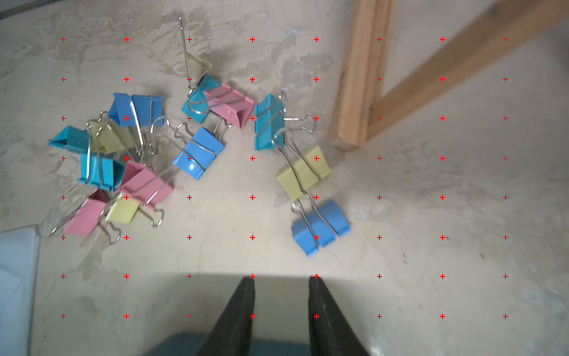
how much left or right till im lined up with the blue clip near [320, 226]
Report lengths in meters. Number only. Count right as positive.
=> 0.037
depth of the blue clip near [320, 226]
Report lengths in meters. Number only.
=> 0.195
